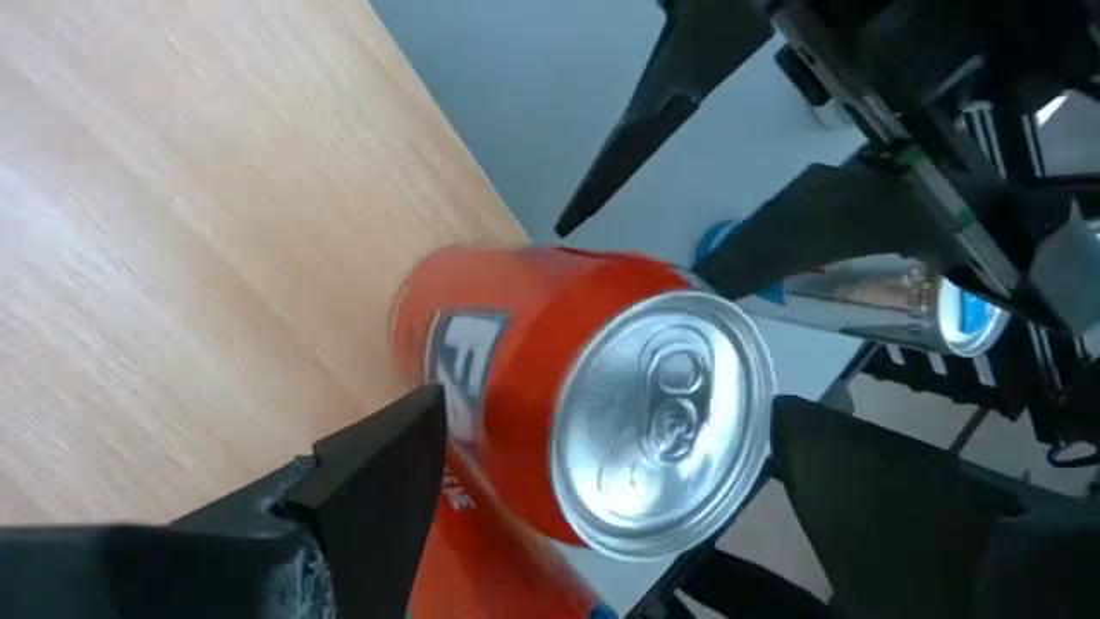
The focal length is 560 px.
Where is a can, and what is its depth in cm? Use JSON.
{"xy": [574, 343], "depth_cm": 10.1}
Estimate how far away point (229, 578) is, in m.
0.047
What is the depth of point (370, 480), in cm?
7.2
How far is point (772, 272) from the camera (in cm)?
15.5
